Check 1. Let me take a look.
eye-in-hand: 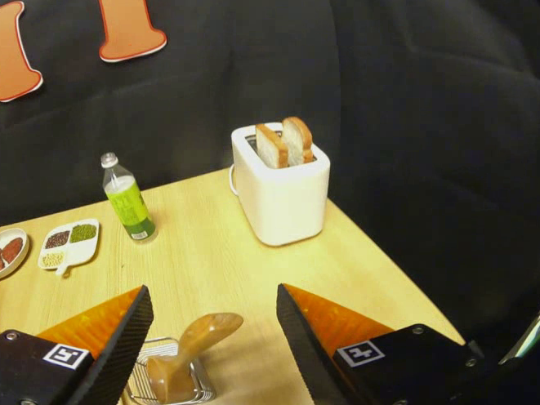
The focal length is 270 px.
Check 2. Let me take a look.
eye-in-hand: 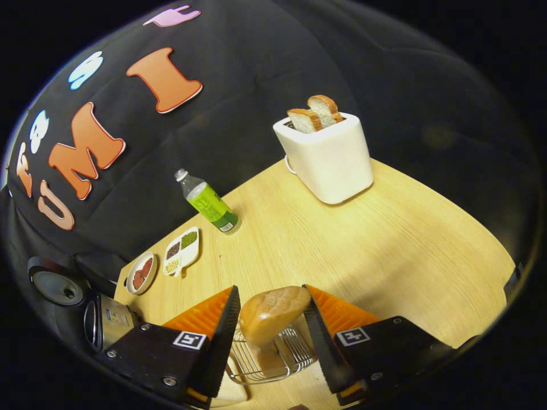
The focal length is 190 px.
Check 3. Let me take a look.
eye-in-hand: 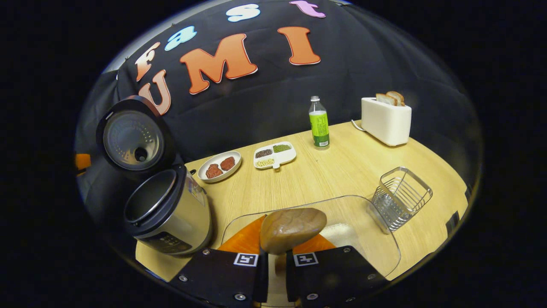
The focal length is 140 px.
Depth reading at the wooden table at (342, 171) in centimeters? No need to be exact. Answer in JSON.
{"value_cm": 36}
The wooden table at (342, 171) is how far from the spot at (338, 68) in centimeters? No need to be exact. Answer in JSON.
{"value_cm": 60}
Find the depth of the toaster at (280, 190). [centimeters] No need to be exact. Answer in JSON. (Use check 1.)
{"value_cm": 37}
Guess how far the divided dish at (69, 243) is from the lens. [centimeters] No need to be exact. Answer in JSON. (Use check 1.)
{"value_cm": 45}
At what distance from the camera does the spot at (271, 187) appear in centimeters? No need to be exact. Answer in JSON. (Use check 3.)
{"value_cm": 39}
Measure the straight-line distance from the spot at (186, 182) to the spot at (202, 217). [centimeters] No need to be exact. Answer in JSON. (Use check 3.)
{"value_cm": 9}
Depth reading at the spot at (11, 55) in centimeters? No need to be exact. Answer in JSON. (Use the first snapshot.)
{"value_cm": 28}
